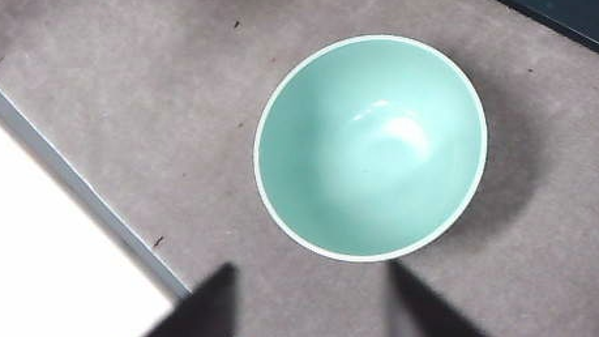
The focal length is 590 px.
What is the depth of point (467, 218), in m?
0.324
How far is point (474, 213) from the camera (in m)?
0.323
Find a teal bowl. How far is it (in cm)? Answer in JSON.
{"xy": [371, 137], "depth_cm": 35.0}
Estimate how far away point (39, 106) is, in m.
0.447
